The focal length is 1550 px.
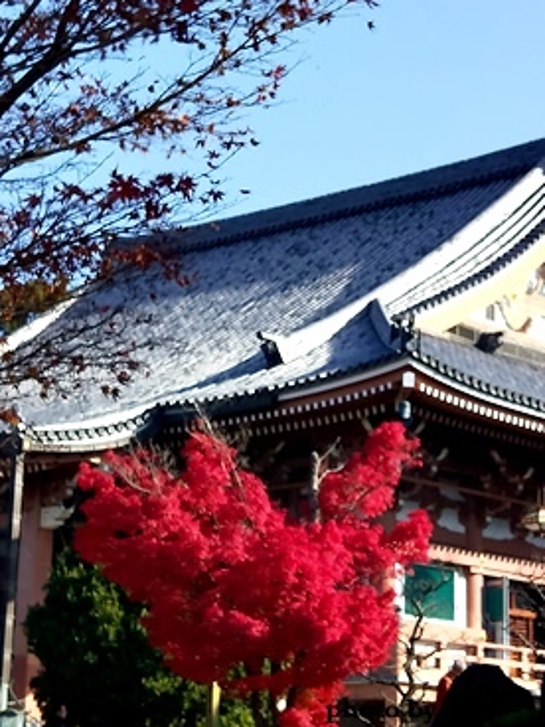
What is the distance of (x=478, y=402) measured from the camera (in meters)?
26.2

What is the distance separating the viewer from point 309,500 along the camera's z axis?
26962 millimetres

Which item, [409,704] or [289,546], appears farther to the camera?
[409,704]

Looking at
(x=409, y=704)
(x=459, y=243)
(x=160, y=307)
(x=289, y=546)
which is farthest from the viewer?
(x=160, y=307)

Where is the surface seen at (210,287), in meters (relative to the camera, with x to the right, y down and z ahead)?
(-1.58, -1.93, 39.50)

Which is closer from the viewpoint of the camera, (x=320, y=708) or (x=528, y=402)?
(x=320, y=708)

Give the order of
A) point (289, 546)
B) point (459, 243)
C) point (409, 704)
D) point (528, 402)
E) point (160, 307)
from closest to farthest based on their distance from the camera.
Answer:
1. point (289, 546)
2. point (409, 704)
3. point (528, 402)
4. point (459, 243)
5. point (160, 307)

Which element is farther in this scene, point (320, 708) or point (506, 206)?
point (506, 206)

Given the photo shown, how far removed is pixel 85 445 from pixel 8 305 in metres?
19.0

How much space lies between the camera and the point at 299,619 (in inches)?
717

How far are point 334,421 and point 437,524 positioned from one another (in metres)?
3.25

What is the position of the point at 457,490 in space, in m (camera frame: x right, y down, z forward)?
(3.44, 2.37, 28.94)

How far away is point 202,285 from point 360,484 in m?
19.8

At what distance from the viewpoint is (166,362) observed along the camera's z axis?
1371 inches

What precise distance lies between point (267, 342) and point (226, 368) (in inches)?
118

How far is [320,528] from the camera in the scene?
760 inches

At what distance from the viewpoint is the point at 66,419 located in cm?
3228

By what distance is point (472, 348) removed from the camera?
30276 millimetres

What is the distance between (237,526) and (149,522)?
1.14m

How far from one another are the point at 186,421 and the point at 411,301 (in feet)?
17.2

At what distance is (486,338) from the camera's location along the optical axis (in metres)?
30.5

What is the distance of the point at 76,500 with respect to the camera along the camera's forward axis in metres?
29.1

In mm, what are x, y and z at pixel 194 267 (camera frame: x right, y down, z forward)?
(-2106, -2587, 41932)
